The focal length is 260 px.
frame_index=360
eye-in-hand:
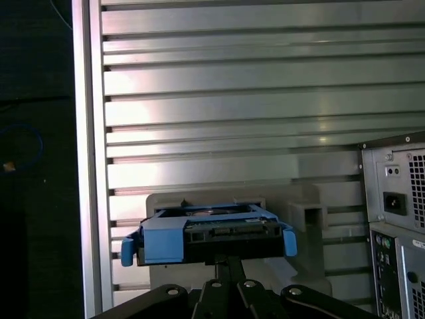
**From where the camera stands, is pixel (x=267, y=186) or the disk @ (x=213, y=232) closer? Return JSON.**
{"answer": "disk @ (x=213, y=232)"}

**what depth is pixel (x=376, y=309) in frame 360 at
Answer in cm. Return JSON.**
{"answer_cm": 32.3}

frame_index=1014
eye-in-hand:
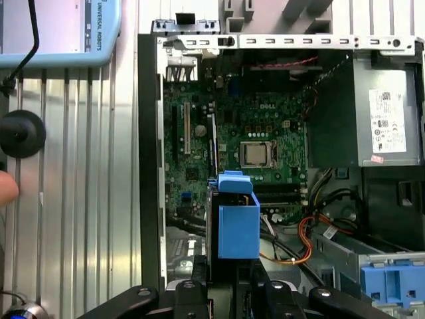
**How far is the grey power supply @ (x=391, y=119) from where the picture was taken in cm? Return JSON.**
{"answer_cm": 31.8}

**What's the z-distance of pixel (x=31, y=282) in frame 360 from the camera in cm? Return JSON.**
{"answer_cm": 110.6}

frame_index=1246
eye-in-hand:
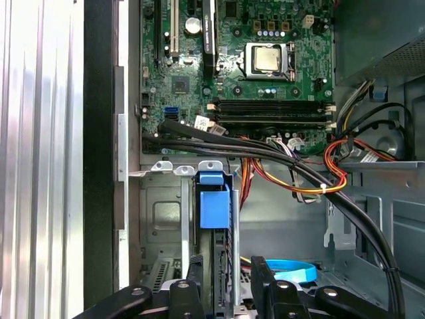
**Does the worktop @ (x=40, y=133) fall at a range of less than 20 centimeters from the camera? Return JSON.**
{"answer": false}

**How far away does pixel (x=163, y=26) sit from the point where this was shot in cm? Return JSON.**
{"answer_cm": 32.6}

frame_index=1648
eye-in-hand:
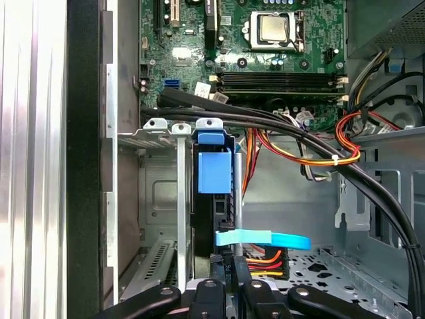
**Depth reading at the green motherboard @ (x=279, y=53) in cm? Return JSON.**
{"answer_cm": 31.4}

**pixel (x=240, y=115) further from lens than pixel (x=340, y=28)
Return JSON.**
{"answer": false}

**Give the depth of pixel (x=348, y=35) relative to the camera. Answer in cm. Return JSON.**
{"answer_cm": 32.3}

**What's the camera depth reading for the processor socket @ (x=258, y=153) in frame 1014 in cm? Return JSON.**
{"answer_cm": 44.3}

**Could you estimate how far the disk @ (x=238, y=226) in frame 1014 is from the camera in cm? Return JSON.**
{"answer_cm": 12.3}

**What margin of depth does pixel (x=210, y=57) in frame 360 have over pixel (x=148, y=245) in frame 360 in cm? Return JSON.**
{"answer_cm": 16.8}

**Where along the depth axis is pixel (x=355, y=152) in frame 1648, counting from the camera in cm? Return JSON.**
{"answer_cm": 23.9}

